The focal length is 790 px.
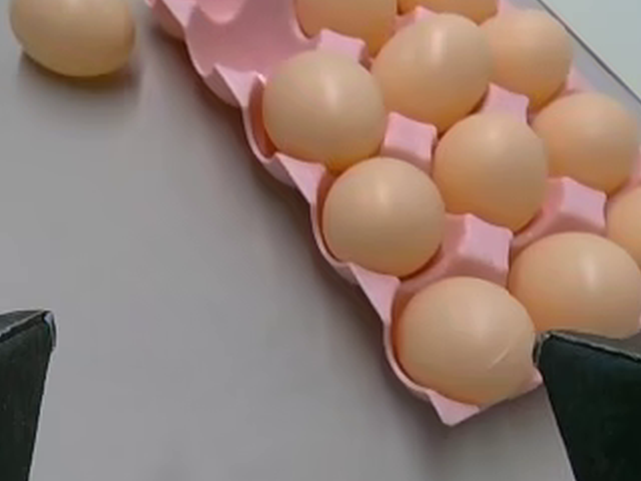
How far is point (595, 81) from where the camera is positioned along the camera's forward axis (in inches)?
15.01

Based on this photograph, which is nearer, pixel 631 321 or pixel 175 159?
pixel 631 321

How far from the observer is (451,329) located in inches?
9.06

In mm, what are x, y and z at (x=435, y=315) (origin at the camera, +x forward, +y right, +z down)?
(234, 33, 22)

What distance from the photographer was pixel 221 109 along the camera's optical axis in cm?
31.6

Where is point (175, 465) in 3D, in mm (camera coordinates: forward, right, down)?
(220, -42, 65)

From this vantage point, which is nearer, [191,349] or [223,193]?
[191,349]

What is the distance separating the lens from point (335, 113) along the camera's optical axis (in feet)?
0.847

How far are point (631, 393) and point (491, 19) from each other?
25.9cm

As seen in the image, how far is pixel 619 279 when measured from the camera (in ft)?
0.817

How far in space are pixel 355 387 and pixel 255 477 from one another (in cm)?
4.7

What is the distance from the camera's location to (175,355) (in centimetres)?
24.2

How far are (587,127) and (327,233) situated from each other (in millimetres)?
104

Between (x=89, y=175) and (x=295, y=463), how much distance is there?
0.126m

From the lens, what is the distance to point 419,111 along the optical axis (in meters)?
0.284

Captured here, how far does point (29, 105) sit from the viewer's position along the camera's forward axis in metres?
0.290

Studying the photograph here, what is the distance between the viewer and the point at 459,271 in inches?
10.07

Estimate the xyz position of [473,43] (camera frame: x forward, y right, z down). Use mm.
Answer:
(289, 53, -69)

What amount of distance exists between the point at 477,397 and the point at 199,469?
82 millimetres
